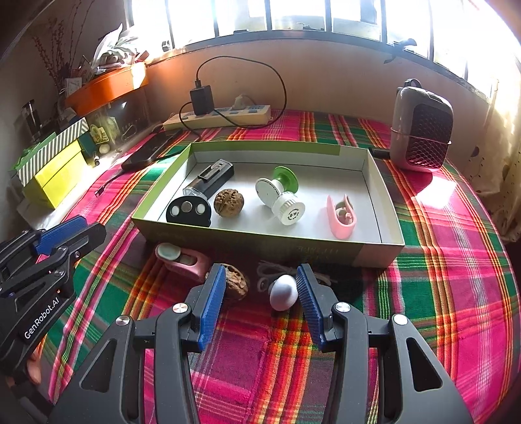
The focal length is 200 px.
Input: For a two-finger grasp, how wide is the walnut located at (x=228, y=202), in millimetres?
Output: 29 millimetres.
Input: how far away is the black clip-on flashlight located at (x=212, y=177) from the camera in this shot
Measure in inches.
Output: 8.6 inches.
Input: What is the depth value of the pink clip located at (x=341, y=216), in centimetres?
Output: 17.3 centimetres.
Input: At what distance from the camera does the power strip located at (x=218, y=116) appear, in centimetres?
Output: 38.1 centimetres.
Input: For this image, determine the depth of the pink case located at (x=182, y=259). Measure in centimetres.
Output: 15.2 centimetres.
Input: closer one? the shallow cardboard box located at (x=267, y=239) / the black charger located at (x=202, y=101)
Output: The shallow cardboard box.
